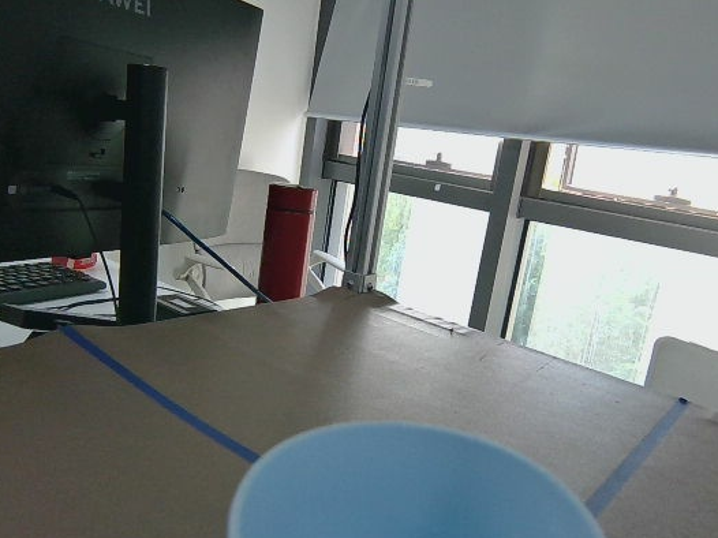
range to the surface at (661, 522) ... 39 centimeters
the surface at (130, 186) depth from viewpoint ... 62 centimeters
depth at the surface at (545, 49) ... 191 centimeters
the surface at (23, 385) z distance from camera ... 43 centimeters
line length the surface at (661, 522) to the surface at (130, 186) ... 53 centimeters
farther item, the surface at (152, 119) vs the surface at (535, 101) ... The surface at (535, 101)
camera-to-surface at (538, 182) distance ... 216 centimeters
